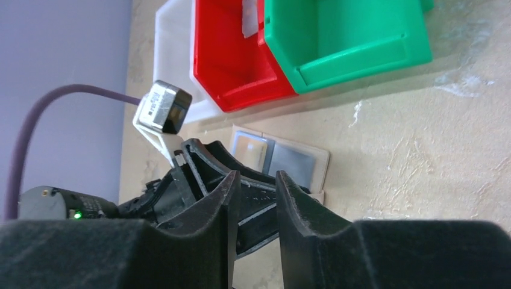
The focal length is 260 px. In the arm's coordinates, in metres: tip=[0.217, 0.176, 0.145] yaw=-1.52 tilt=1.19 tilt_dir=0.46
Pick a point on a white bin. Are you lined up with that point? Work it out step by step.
White bin: pixel (175, 36)
Going straight down, the gripper lands at: (362, 177)
Gap right in the picture: about -0.271 m
Gap up in the picture: about 0.230 m
Picture right, in the arm's axes = (cos(yaw), sin(yaw)) = (cos(-1.52), sin(-1.52)) = (0.051, -0.999)
Picture up, in the arm's axes = (-sin(yaw), cos(yaw)) = (0.999, 0.051)
Move = gap right * picture right + gap up * picture up = -0.271 * (0.051, -0.999) + 0.230 * (0.999, 0.051) = (0.216, 0.282) m
New position = tip + move = (0.217, 0.176) + (0.216, 0.282) = (0.433, 0.458) m
Distance to move = sqrt(0.216^2 + 0.282^2) = 0.355 m
Lined up (within 0.02 m)? 0.355 >= 0.02, so no
